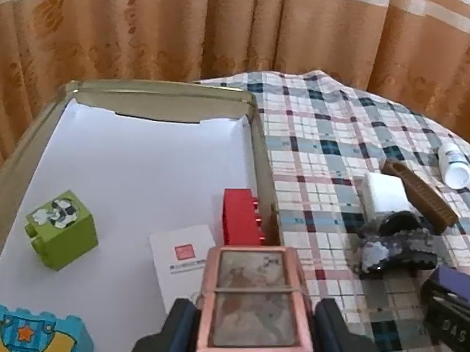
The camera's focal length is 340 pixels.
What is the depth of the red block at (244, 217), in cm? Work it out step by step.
Real span ≈ 2.5 cm
Endpoints: (221, 217), (259, 217)
Span in pixels = 259 - 221 = 38 px
Distance = focal length * real span / span in pixels = 340 * 2.5 / 38 = 22.4 cm
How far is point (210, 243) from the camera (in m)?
0.209
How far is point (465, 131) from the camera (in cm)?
75.1
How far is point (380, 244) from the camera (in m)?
0.237
